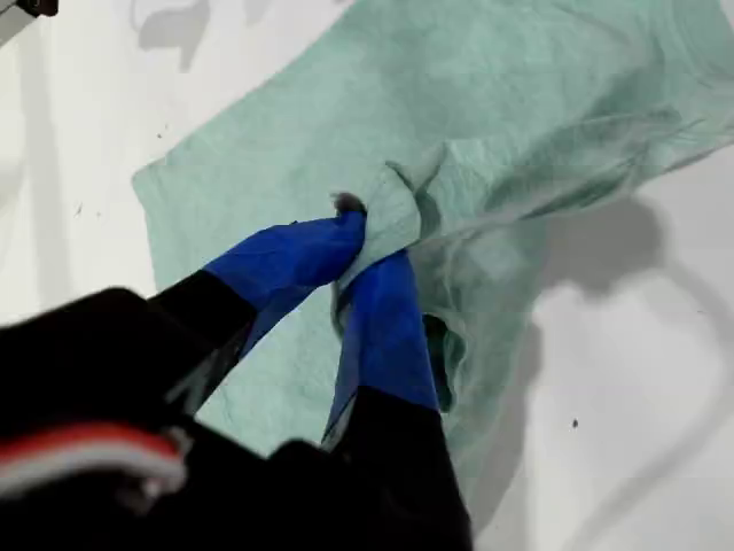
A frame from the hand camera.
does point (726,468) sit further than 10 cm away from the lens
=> yes
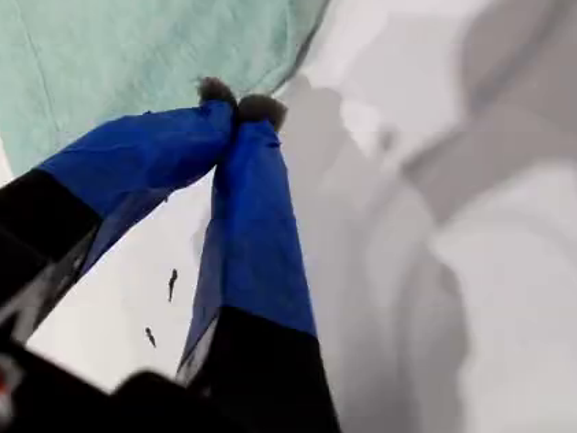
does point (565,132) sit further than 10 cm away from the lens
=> yes
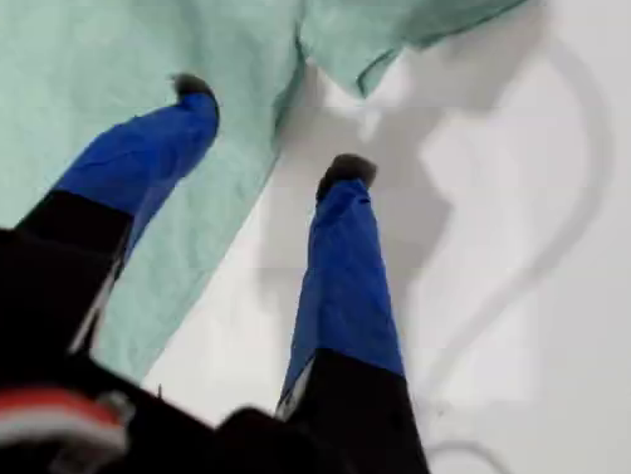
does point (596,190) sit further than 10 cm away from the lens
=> yes
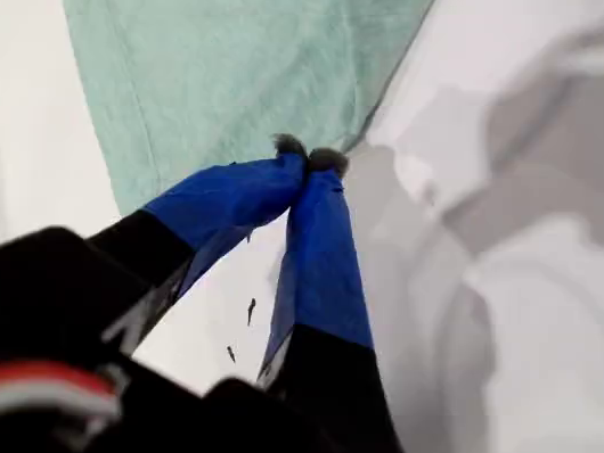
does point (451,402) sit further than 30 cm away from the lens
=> no
